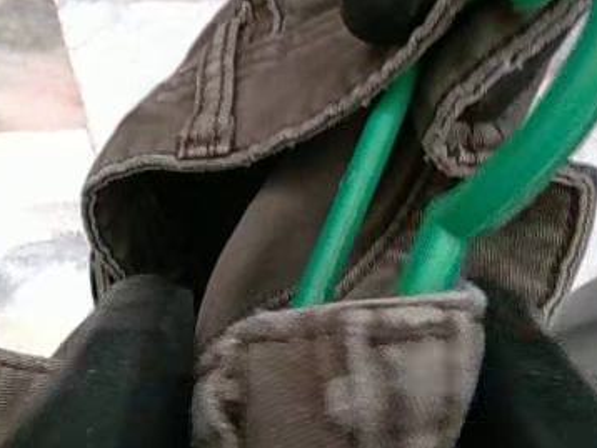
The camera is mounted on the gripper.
Input: which is deeper the spot at x=67, y=40 or the spot at x=519, y=179
Output: The spot at x=67, y=40.
Input: The spot at x=67, y=40 is how far from the spot at x=519, y=179?
Output: 99.0 centimeters.
Input: Please report the distance between the lens and the spot at x=170, y=2.
Output: 101.2 centimeters.
Input: Between the spot at x=295, y=135 and the spot at x=537, y=393, which is further from where the shot was taken?
Output: The spot at x=295, y=135.
Input: Guess how far the spot at x=469, y=194 is from the lens.
Output: 6.8 centimeters.
Input: how far is the spot at x=352, y=75 from the spot at x=295, y=135 in real life
Output: 1.3 centimeters.
Input: Quick one: depth of the spot at x=352, y=75?
Output: 9.2 centimeters.
